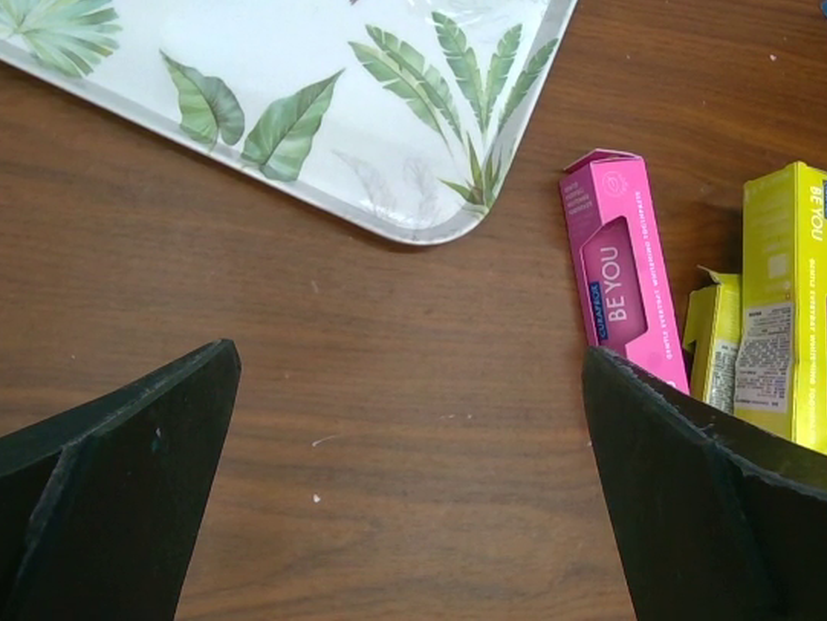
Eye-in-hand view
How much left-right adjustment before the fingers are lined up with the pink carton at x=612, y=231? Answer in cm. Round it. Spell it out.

Ten centimetres to the right.

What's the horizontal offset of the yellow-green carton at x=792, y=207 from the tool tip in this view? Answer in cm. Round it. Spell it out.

Nineteen centimetres to the right.

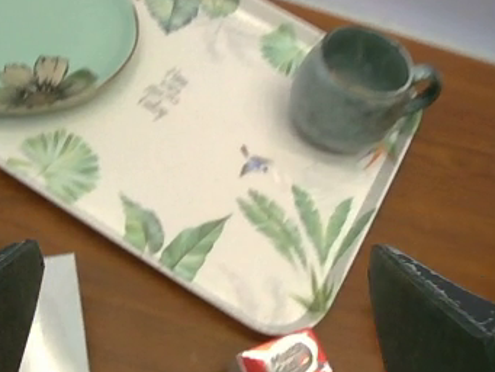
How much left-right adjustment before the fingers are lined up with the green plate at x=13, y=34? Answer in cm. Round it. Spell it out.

Nineteen centimetres to the left.

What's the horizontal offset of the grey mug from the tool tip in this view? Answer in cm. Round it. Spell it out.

Nine centimetres to the right.

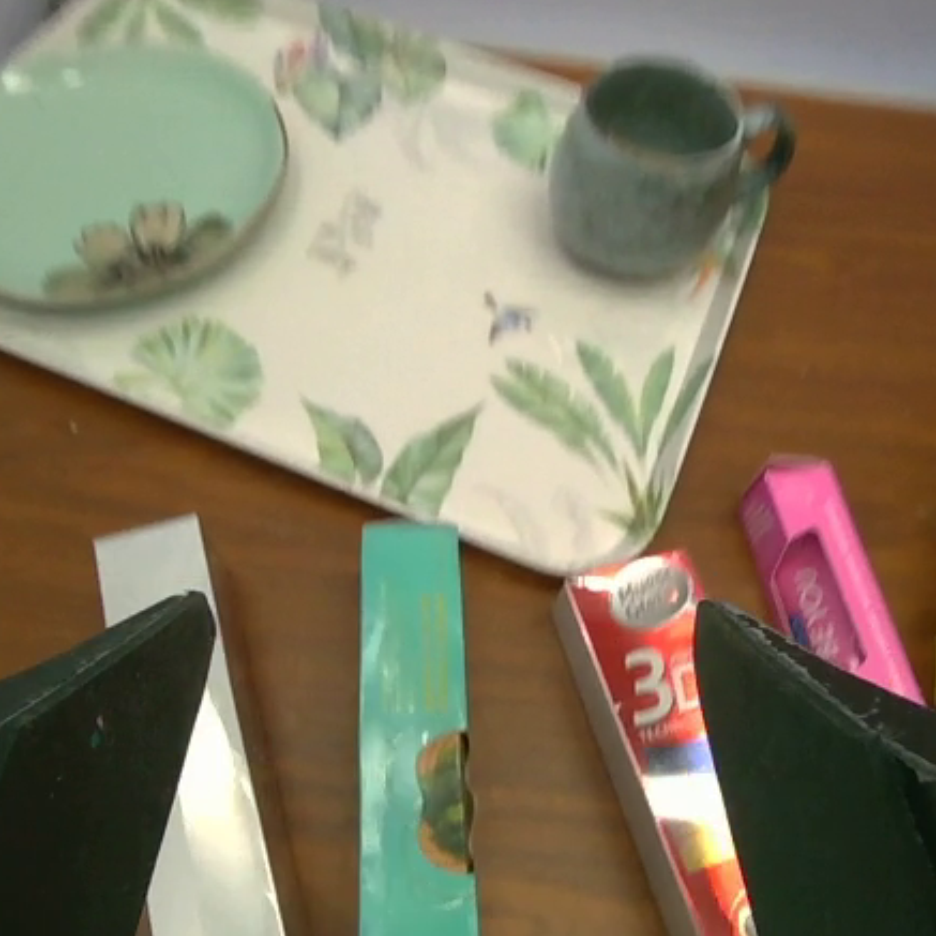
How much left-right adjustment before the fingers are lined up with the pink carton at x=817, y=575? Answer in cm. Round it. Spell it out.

Fifteen centimetres to the right.

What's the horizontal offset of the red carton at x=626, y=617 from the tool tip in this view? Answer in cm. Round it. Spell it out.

Six centimetres to the right.

